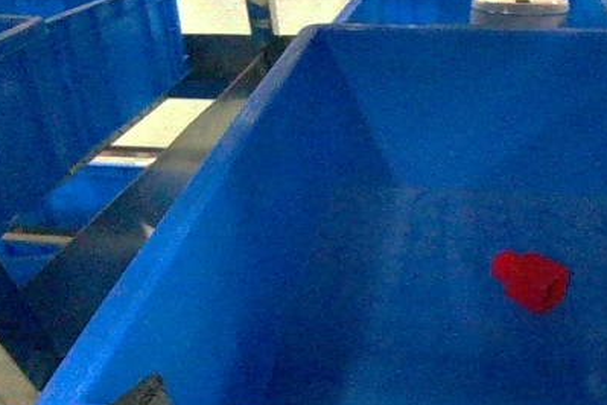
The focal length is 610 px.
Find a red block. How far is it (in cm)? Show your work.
Position in the image: (531, 277)
Opposite edges: (492, 263), (564, 295)
Apparent size = √((564 − 492)² + (295 − 263)²) = 79 px
True size ≈ 6.4 cm
Distance = focal length × true size / apparent size = 610 × 6.4 / 79 = 49.4 cm
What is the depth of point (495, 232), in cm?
59.2
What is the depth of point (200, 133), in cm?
75.6
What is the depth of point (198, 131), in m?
0.75
